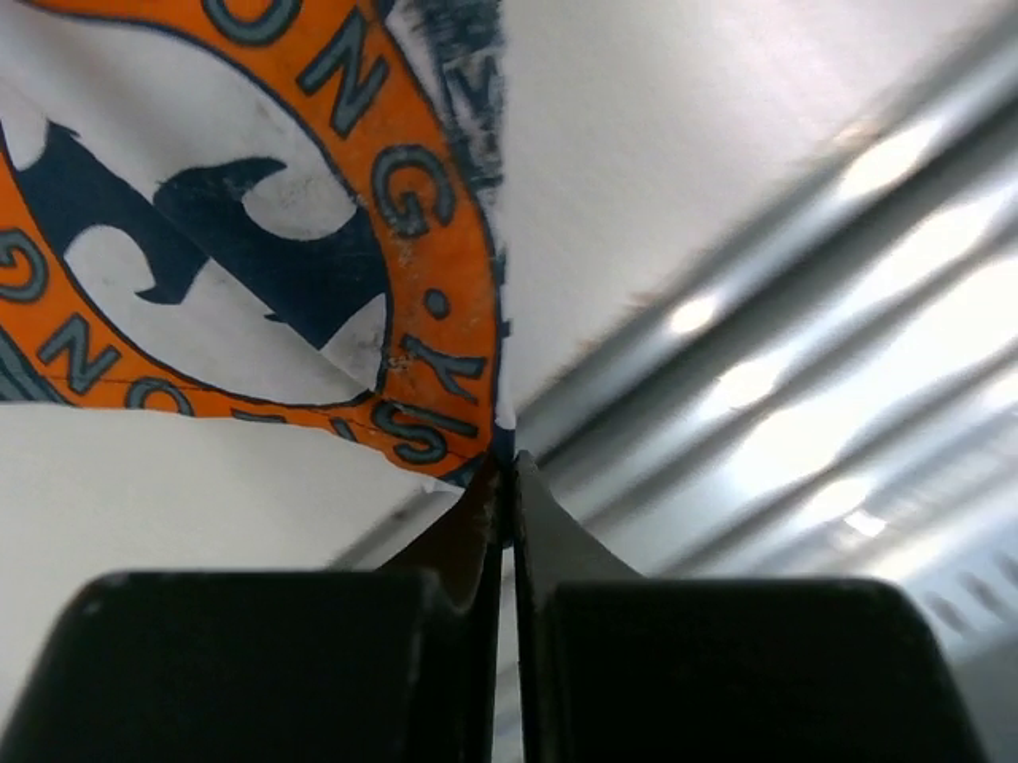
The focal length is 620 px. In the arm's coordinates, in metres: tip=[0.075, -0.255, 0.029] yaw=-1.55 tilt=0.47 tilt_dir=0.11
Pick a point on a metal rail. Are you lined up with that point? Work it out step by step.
Metal rail: pixel (796, 367)
Spot straight below the gripper: (513, 412)
Gap right in the picture ≈ 0.074 m
Gap up in the picture ≈ 0.011 m
Picture right, in the arm's axes = (cos(yaw), sin(yaw)) = (cos(-1.55), sin(-1.55)) = (0.021, -1.000)
Picture up, in the arm's axes = (-sin(yaw), cos(yaw)) = (1.000, 0.021)
Move = gap right × picture right + gap up × picture up = 0.074 × (0.021, -1.000) + 0.011 × (1.000, 0.021) = (0.013, -0.074) m
New position = tip + move = (0.075, -0.255) + (0.013, -0.074) = (0.088, -0.329) m
Distance to move = √(0.013² + (-0.074)²) = 0.075 m
Lined up (within 0.02 m)? 0.075 ≥ 0.02, so no
